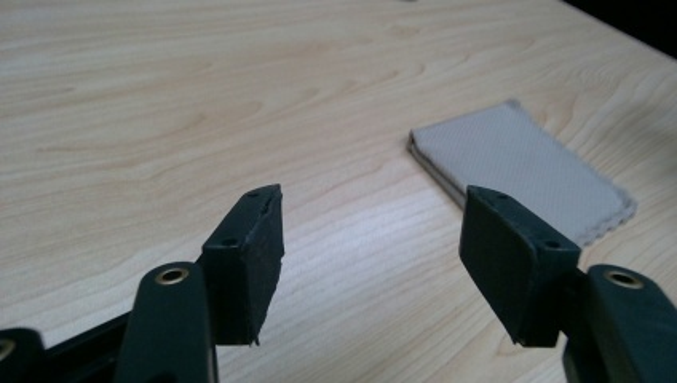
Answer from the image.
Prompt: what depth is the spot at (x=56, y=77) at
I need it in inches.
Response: 9.8in from the camera.

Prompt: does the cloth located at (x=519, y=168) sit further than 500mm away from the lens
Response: no

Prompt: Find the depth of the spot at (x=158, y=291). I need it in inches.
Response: Roughly 2.4in.

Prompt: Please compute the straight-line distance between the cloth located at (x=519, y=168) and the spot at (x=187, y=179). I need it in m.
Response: It comes to 0.229m.

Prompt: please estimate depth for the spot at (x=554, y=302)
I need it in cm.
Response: I'd say 6.8cm.

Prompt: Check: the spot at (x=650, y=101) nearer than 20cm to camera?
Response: no

